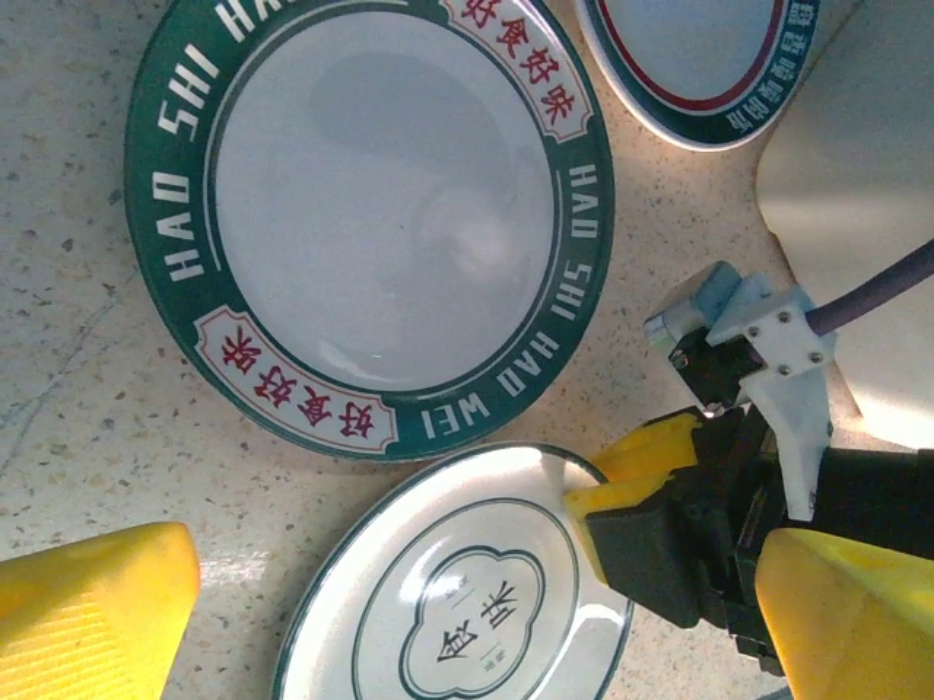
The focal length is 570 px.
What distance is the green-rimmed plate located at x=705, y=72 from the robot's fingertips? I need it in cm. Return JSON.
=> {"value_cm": 27.6}
